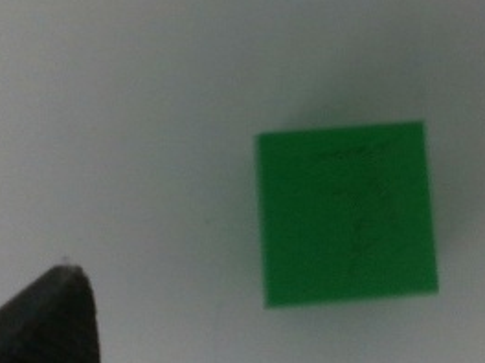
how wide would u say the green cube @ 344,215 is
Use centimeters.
Approx. 5 centimeters.
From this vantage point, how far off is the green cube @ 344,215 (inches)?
Approx. 9 inches.
